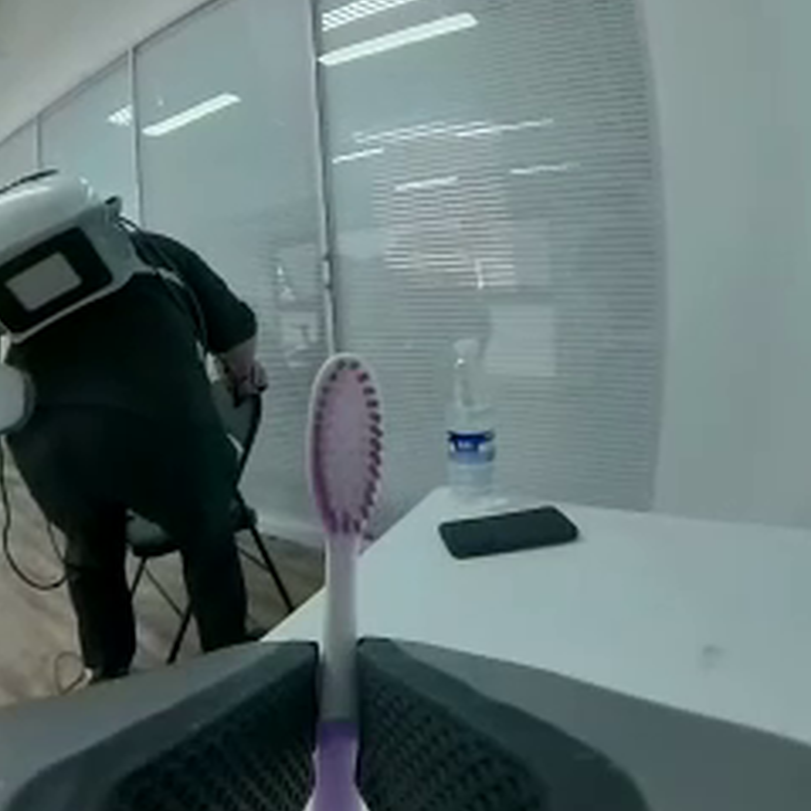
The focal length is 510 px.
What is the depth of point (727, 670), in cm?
31.6
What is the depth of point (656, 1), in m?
1.04
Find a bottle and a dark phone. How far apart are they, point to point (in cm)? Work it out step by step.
Bottle: at (473, 436), depth ~ 62.9 cm
Dark phone: at (541, 527), depth ~ 56.2 cm
Difference in the image plane ~ 12.2 cm
Depth difference = 62.9 - 56.2 = 6.7 cm
Straight-line distance = sqrt(difference in the image plane**2 + depth difference**2) = sqrt(12.2**2 + 6.7**2) = 13.9 cm
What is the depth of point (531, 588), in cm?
46.6
